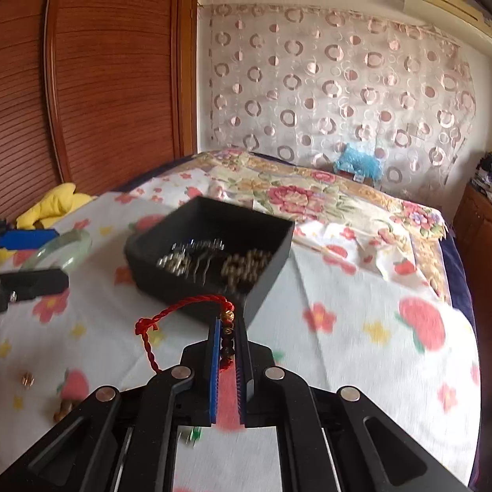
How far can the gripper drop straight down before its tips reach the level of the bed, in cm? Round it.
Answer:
7 centimetres.
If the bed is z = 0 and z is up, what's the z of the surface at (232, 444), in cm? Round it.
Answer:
0 centimetres.
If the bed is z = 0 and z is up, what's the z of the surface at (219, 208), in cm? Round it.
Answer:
5 centimetres.
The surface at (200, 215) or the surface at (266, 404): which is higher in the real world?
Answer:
The surface at (266, 404).
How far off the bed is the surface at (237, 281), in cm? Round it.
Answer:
2 centimetres.
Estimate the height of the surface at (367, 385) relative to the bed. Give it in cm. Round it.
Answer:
0 centimetres.
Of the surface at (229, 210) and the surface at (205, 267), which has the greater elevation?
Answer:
The surface at (229, 210).
